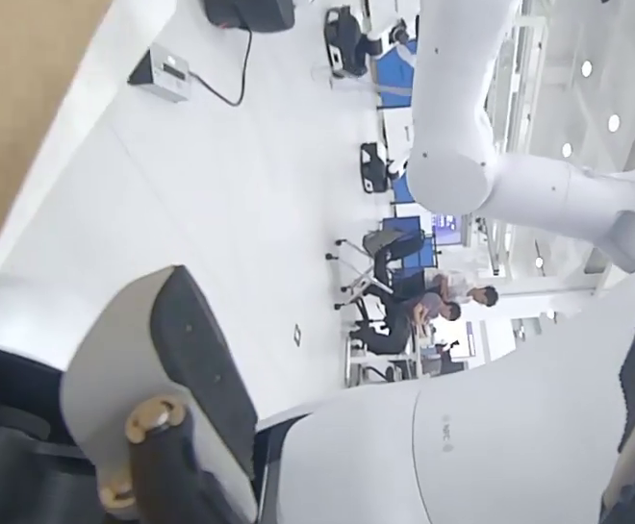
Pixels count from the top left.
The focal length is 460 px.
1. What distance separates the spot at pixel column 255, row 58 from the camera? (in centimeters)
Roughly 271.7 centimeters from the viewpoint.
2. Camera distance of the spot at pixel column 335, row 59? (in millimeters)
The spot at pixel column 335, row 59 sits about 4778 millimeters away.
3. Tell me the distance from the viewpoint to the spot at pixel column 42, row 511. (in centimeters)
The camera is 76.4 centimeters from the spot at pixel column 42, row 511.
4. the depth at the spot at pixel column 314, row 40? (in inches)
Close to 163.8 inches.
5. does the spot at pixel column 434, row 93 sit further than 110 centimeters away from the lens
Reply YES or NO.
NO
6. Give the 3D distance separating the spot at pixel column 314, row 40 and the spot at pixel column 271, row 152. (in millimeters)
Looks like 1836 millimeters.
